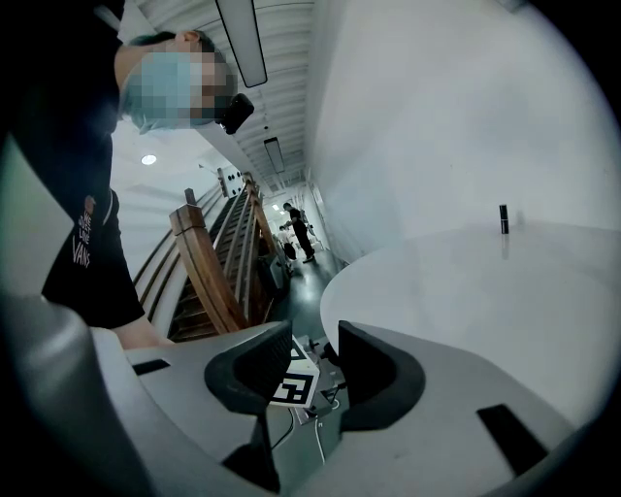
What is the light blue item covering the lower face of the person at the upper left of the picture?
A face mask.
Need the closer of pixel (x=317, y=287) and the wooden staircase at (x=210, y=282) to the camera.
wooden staircase at (x=210, y=282)
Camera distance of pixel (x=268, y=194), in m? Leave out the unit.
4.20
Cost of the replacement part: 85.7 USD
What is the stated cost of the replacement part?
85.7 USD.
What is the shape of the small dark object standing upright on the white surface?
Cylindrical.
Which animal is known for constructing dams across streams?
The beaver.
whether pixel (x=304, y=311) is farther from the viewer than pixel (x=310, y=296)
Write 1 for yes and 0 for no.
0
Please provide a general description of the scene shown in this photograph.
The photograph is a wide-angle view from a gripper in a bright, white-walled corridor, with a white table on the right and a wooden staircase on the left. A person wearing a face mask and dark clothing leans in at the upper left. Another person in dark clothing stands farther down the corridor.
